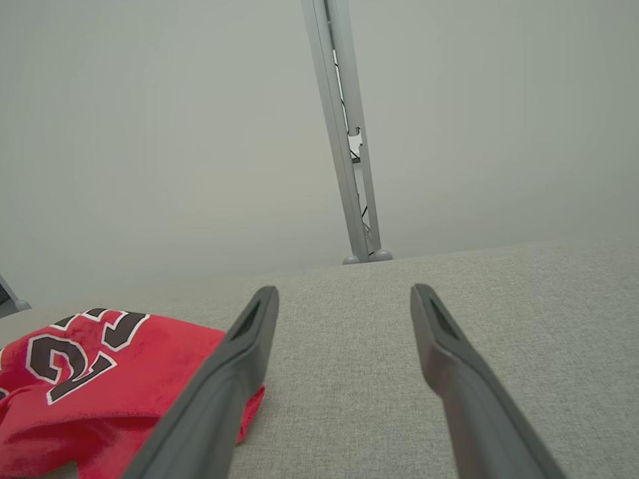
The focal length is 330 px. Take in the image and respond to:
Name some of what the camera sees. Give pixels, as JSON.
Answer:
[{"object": "jersey", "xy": [68, 378]}]

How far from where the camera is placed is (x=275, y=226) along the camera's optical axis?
697mm

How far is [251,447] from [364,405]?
0.247 ft

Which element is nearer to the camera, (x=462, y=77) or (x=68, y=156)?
(x=462, y=77)

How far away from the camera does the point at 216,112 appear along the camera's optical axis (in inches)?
24.15

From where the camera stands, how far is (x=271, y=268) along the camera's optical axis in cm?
74.2

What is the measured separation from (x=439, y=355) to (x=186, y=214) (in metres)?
0.712

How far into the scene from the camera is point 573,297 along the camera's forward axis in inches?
10.66

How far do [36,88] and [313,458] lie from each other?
2.682 ft

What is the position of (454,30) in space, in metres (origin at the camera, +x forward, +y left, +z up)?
(0.502, -0.213, 0.331)

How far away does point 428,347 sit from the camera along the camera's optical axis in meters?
0.085

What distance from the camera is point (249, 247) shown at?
2.389 feet

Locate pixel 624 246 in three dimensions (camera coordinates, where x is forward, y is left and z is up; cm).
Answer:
(33.6, -33.5, -0.8)

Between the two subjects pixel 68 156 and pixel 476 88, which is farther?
pixel 68 156

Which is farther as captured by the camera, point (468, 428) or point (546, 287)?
point (546, 287)

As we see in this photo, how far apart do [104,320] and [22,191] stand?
740 millimetres

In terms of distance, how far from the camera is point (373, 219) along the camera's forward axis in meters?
0.664

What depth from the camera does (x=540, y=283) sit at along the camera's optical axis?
300 millimetres
